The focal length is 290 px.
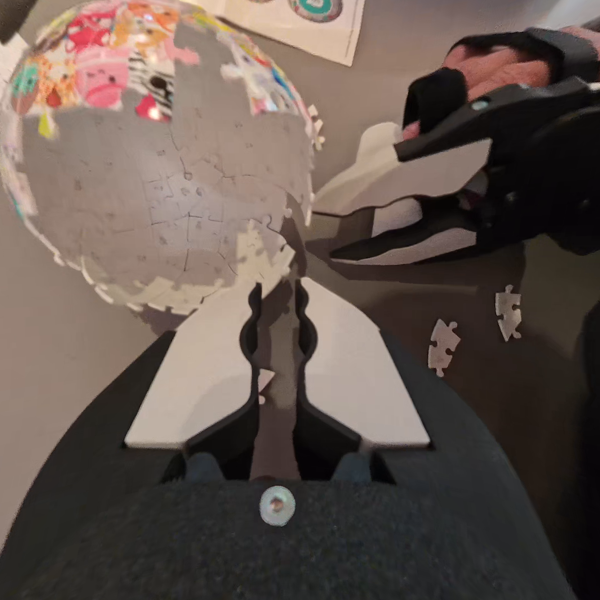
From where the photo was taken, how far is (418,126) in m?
0.164

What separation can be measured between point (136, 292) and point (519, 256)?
0.300 metres

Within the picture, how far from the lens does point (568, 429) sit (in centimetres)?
26.5

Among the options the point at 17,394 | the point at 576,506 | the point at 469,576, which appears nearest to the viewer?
the point at 469,576

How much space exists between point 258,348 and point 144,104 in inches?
6.28

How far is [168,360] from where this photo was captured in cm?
8.1

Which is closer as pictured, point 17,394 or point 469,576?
point 469,576

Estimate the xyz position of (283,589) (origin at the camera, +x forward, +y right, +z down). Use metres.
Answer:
(0.040, -0.003, 0.040)

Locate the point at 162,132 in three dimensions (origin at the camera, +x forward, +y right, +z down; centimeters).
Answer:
(8.3, -4.1, -4.9)

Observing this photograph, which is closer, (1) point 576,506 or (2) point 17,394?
(2) point 17,394

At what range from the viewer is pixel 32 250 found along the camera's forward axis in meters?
0.180

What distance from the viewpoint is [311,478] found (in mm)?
210

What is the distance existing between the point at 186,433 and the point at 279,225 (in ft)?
0.293

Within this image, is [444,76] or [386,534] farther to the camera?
[444,76]

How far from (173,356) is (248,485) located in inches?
1.76

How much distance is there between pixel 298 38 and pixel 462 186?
0.186 meters

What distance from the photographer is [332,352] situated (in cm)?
8.6

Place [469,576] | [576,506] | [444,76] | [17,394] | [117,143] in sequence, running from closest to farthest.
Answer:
[469,576], [117,143], [444,76], [17,394], [576,506]

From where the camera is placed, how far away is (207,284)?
0.125 meters

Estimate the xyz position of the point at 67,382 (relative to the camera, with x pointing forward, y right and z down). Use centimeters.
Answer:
(17.9, -15.3, 5.4)

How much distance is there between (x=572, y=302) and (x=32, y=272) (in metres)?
0.429

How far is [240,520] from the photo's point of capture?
0.046 metres

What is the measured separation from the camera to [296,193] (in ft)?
0.409
